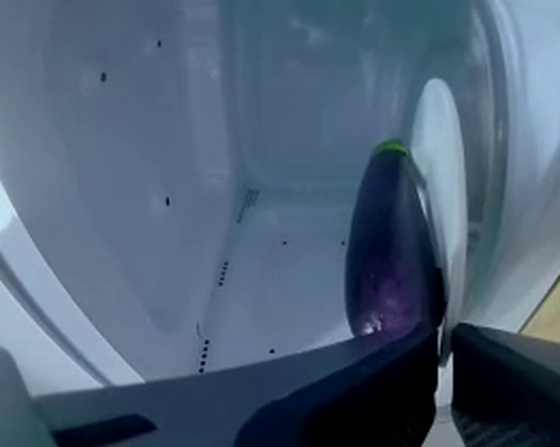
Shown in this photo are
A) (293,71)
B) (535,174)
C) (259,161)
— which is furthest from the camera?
(259,161)

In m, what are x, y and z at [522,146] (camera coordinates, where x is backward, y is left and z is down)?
(-0.097, -0.090, -0.028)

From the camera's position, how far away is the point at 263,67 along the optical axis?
302 mm

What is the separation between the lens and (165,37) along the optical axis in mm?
229

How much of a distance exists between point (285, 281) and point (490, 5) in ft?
0.933

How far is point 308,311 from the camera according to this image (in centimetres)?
30.6

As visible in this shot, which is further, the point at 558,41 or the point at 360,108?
the point at 360,108

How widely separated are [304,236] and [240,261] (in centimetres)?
7.3

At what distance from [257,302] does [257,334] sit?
0.097 feet

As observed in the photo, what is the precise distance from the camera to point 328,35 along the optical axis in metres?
0.271

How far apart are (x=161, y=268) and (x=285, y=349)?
115 millimetres

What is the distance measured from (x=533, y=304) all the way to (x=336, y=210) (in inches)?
10.49

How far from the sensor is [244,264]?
0.334 metres

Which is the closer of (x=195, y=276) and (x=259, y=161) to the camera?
(x=195, y=276)

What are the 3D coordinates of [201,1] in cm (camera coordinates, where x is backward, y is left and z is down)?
(-24.3, 7.7, -16.9)

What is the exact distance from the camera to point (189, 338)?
10.17 inches

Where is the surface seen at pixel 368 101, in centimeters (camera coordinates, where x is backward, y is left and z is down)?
(-31.0, -8.3, -12.4)

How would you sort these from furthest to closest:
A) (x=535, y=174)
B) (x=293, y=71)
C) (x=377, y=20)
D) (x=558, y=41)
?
(x=293, y=71)
(x=377, y=20)
(x=535, y=174)
(x=558, y=41)

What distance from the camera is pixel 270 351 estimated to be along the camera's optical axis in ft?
0.924

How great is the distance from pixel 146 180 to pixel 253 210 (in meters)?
0.149

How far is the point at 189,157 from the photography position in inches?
11.65

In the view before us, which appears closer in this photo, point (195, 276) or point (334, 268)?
point (195, 276)

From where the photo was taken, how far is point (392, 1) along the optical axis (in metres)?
0.233
